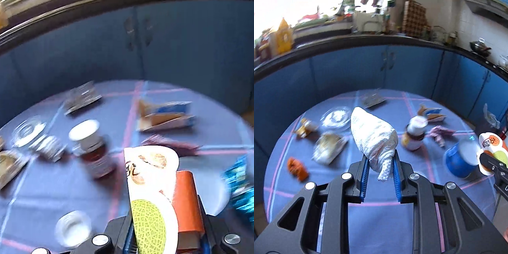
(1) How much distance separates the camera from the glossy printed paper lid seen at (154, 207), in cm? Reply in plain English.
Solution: Relative to the camera, the glossy printed paper lid seen at (154, 207) sits at a depth of 8.4 centimeters.
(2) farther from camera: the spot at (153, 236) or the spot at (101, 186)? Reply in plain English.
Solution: In this photo, of the spot at (153, 236) and the spot at (101, 186), the more distant one is the spot at (101, 186).
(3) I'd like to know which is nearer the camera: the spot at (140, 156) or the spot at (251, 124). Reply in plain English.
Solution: Between the spot at (251, 124) and the spot at (140, 156), the nearer to the camera turns out to be the spot at (140, 156).
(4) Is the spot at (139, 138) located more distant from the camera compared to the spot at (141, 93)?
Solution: Nope.
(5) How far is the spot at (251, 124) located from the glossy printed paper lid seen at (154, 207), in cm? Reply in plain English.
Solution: As the crow flies, the spot at (251, 124) to the glossy printed paper lid seen at (154, 207) is 124.9 centimeters.
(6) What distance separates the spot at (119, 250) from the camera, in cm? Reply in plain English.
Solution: From the lens, the spot at (119, 250) is about 7.1 centimeters away.
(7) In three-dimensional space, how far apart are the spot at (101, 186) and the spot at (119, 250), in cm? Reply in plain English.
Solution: From the spot at (101, 186) to the spot at (119, 250) it is 18.2 centimeters.
